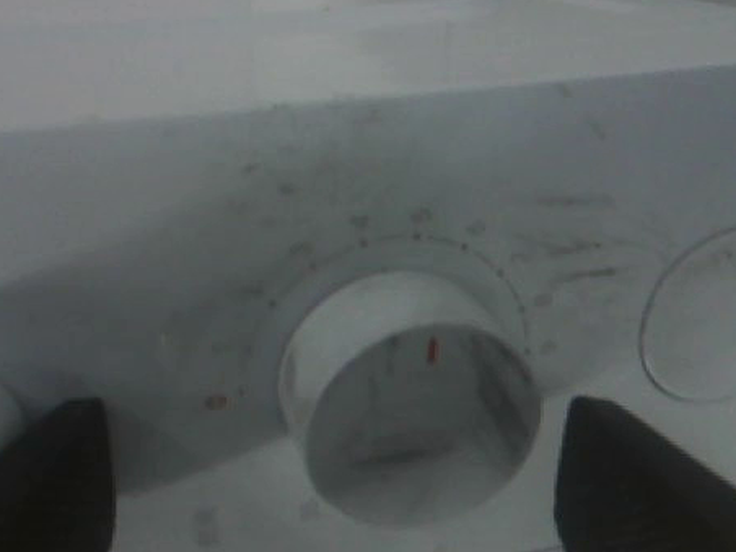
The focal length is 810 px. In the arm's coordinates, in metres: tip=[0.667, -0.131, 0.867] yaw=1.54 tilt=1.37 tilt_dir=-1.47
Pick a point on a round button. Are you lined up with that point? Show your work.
Round button: at (728, 313)
Where the gripper would land, going straight down: (356, 456)
Gap right in the picture ≈ -0.015 m (measured parallel to the ground, though from here the point appears right of the landing spot)
Gap up in the picture ≈ 0.007 m
Picture right, in the arm's axes = (cos(yaw), sin(yaw)) = (cos(1.54), sin(1.54)) = (0.031, 1.000)
Picture up, in the arm's axes = (-sin(yaw), cos(yaw)) = (-1.000, 0.031)
Move = gap right · picture right + gap up · picture up = -0.015 · (0.031, 1.000) + 0.007 · (-1.000, 0.031) = (-0.007, -0.015) m
Goal = tip + move = (0.667, -0.131) + (-0.007, -0.015) = (0.660, -0.146) m
Length of the move = √((-0.007)² + (-0.015)²) = 0.017 m
Lined up (within 0.02 m)? 0.017 < 0.02, so yes
